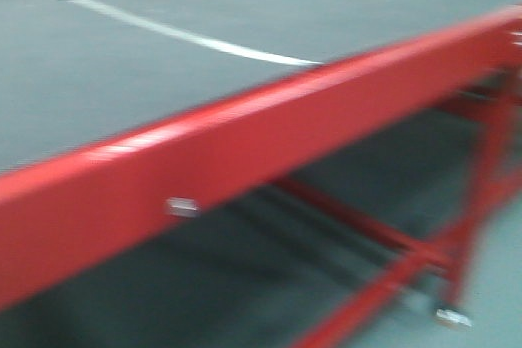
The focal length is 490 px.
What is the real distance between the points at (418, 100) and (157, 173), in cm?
46.3
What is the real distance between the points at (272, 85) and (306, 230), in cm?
112.7
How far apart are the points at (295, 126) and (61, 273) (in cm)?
29.0
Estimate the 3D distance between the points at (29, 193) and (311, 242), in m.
1.287
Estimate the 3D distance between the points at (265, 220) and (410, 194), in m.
0.540
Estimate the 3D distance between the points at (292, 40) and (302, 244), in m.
0.929
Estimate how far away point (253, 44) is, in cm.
73.1
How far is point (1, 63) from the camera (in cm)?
66.9
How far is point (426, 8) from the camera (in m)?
0.924
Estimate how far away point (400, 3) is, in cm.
97.6
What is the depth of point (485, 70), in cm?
85.4
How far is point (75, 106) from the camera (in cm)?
51.4
